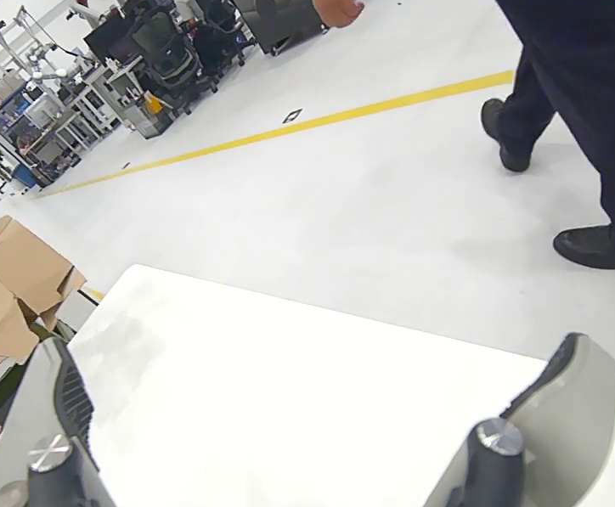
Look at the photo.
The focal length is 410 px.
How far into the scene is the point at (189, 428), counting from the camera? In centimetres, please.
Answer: It's about 42.0cm away.
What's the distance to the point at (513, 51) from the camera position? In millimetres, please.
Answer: About 1795mm.
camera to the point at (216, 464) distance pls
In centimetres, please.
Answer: Roughly 36.7cm.
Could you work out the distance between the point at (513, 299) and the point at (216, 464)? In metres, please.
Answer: They're about 0.895m apart.
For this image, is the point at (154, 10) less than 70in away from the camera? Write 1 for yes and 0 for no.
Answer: 0
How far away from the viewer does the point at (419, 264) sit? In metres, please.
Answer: Roughly 1.270m.
